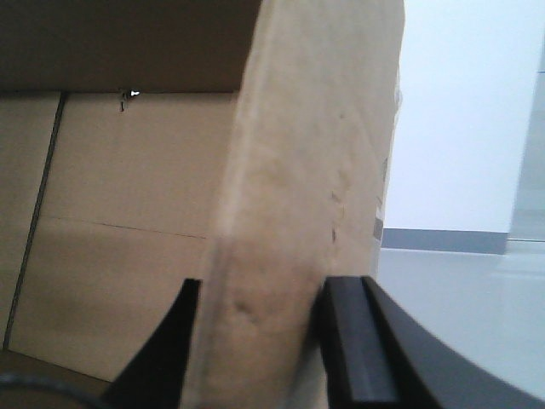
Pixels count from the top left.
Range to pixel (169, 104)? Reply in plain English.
Somewhere near 40.2 cm.
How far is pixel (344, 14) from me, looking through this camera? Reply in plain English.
Estimated at 11.9 cm.
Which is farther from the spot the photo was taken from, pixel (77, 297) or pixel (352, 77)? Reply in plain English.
Pixel (77, 297) is more distant.
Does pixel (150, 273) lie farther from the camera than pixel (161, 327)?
yes
